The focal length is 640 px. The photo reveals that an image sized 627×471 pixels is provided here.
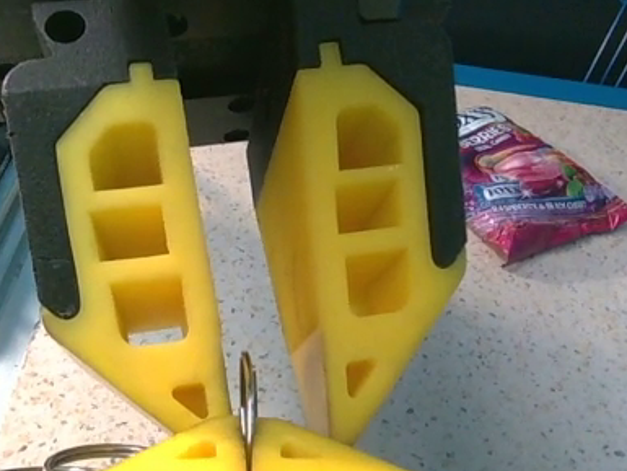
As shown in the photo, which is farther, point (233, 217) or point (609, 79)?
point (609, 79)

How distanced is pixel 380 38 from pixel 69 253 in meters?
0.059

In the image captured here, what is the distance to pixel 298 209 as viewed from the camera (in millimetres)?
106

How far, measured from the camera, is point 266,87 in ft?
0.415

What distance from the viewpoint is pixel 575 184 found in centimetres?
47.1

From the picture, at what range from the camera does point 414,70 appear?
105 millimetres

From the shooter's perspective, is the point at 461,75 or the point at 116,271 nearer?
the point at 116,271

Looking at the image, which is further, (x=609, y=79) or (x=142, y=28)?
(x=609, y=79)

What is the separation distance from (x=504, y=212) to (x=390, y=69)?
350 millimetres

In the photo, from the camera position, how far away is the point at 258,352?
0.332 metres

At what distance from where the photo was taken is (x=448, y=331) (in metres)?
0.374

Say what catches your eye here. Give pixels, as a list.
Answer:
- small metal ring (246,388)

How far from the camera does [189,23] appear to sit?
0.112 m

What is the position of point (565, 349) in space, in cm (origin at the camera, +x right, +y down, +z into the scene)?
(14.3, 6.5, 38.4)

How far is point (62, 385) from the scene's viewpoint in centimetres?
28.9

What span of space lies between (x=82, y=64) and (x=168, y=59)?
0.044ft

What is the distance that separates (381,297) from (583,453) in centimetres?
26.9

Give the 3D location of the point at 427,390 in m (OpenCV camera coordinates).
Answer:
(0.058, 0.079, 0.339)
